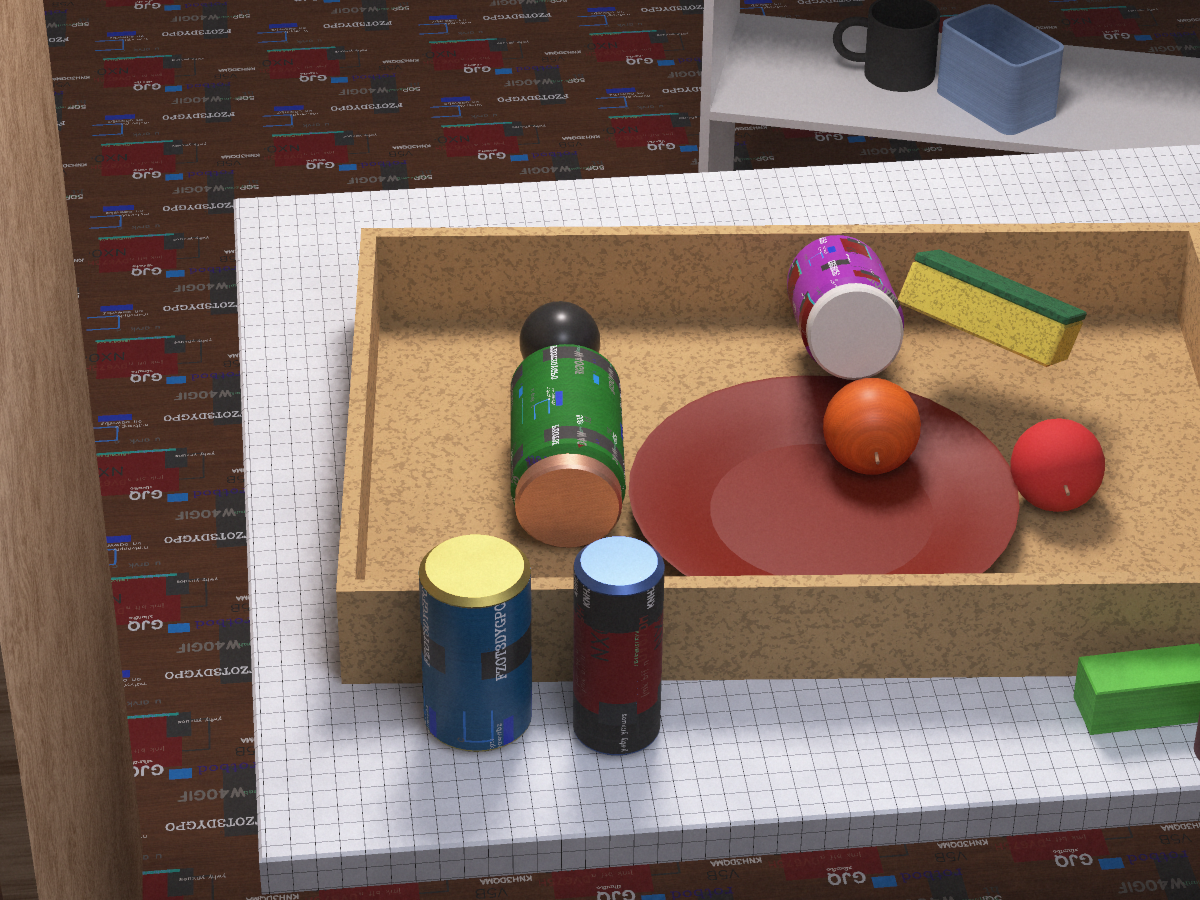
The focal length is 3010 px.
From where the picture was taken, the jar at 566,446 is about 1.9 m away.
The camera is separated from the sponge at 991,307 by 2.0 m.
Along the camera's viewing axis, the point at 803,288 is 2.0 m out.
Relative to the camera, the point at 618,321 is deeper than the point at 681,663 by 0.3 m.
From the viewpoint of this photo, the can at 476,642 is 1.8 m away.
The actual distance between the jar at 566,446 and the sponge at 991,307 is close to 0.3 m.
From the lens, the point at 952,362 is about 2.1 m away.
